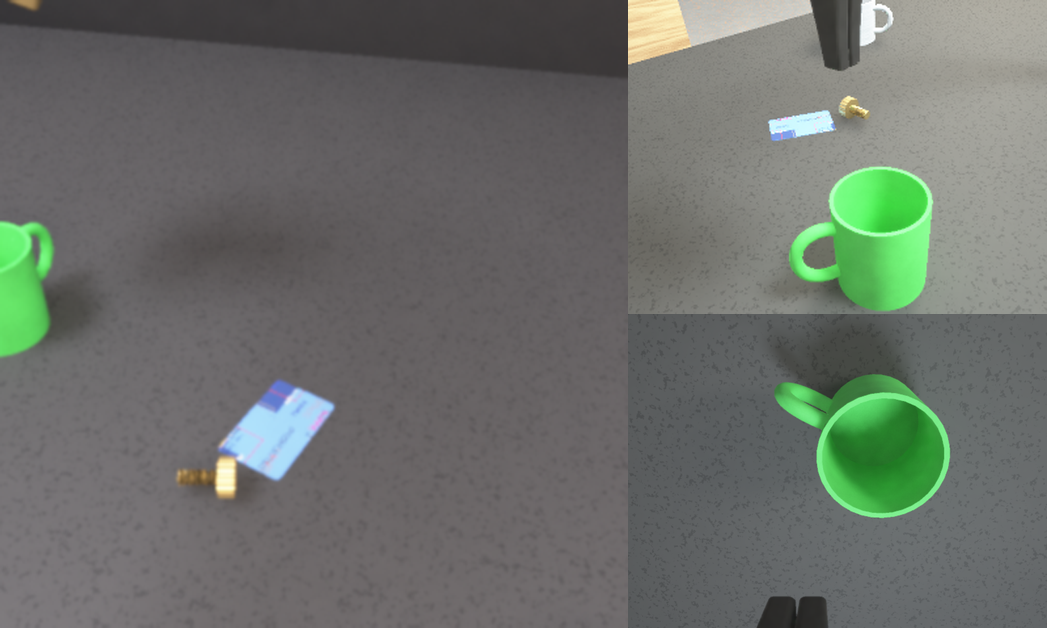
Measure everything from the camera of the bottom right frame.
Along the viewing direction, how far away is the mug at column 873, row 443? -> 28.0 cm
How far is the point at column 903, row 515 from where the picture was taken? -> 30.7 cm
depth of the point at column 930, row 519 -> 30.8 cm
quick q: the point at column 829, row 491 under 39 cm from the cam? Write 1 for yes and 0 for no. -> 1
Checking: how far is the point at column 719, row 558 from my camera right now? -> 33.0 cm
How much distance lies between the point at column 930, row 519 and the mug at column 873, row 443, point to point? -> 8.7 cm
